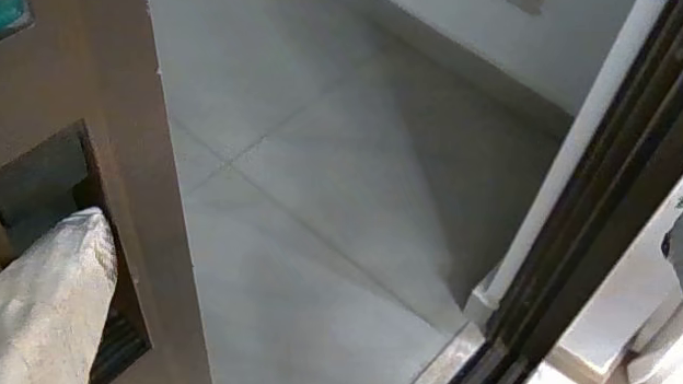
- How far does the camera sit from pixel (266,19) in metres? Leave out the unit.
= 1.7
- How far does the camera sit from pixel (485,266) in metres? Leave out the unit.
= 1.4
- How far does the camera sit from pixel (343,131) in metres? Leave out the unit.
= 1.6
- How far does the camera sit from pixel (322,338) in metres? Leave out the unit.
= 1.3
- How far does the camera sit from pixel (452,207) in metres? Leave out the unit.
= 1.5
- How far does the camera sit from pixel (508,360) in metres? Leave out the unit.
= 1.3
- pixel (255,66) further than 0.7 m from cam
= Yes
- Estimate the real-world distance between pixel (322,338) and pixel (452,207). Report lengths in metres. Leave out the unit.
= 0.4
